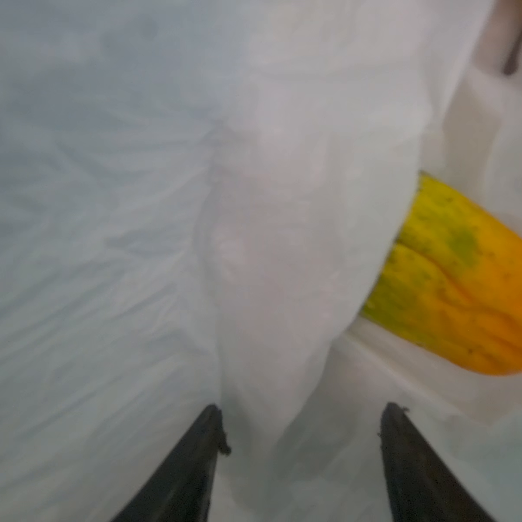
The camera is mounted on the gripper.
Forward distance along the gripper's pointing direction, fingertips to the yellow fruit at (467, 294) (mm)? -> 11 millimeters
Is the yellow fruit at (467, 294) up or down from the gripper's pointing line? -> Up
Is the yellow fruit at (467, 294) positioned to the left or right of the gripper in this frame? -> Right
